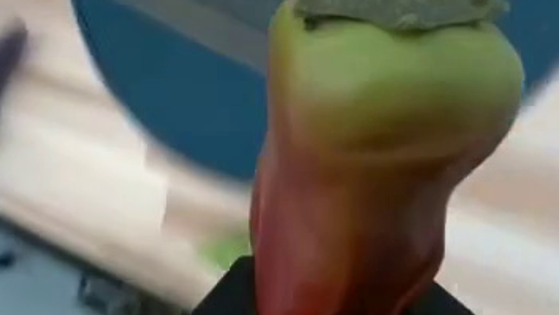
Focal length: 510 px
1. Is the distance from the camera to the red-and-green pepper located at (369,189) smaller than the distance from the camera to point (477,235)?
Yes.
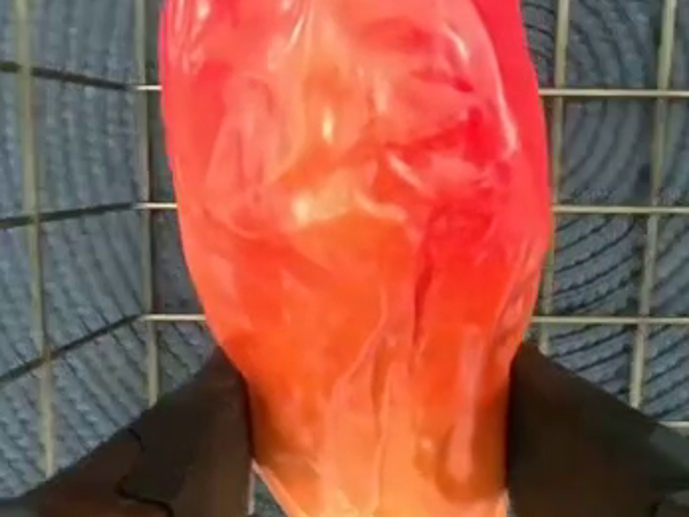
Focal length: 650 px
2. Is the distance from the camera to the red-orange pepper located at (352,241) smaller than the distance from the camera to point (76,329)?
Yes.
